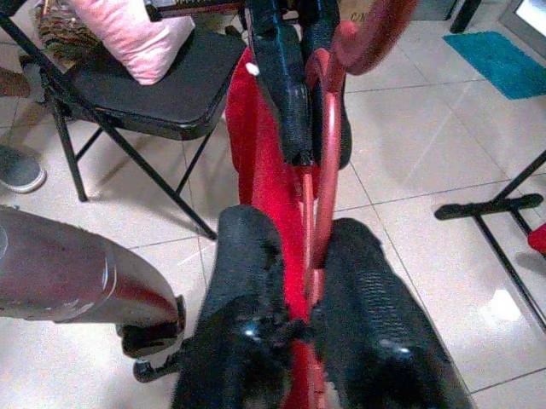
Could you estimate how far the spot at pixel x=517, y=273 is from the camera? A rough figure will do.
About 94 cm

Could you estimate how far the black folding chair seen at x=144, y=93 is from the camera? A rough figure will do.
About 77 cm

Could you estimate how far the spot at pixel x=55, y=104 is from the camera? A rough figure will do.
About 78 cm

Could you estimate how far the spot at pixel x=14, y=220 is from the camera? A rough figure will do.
About 28 cm

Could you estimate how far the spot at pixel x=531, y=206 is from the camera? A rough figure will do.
About 106 cm

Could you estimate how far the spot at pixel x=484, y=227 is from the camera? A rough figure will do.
About 102 cm

